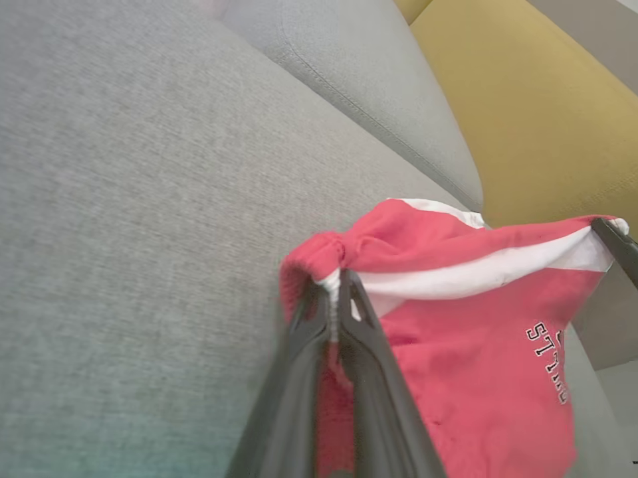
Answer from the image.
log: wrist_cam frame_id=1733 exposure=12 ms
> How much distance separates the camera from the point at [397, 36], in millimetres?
around 779 mm
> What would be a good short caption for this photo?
Grippers handling a red and white garment on grey upholstery.
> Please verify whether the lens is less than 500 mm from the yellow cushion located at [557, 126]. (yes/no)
no
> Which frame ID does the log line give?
1733
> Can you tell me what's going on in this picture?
A gripper is pinching a red and white piece of clothing over a grey upholstered surface, while another dark tool holds the garment up at the right, with a yellow cushion behind it.
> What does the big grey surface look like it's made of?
Woven fabric
